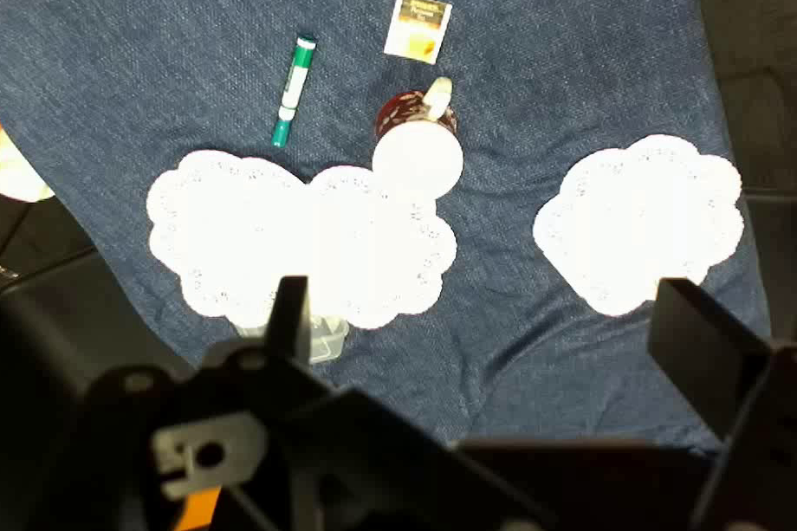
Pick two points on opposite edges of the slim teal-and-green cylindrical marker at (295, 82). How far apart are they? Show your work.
Actual span ≈ 13.4 cm
Opposite edges: (278, 147), (307, 38)
Span in pixels = √((307 - 278)² + (147 - 38)²) = 113 px
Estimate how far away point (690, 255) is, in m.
0.83
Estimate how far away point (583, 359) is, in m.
0.93
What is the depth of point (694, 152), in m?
0.75
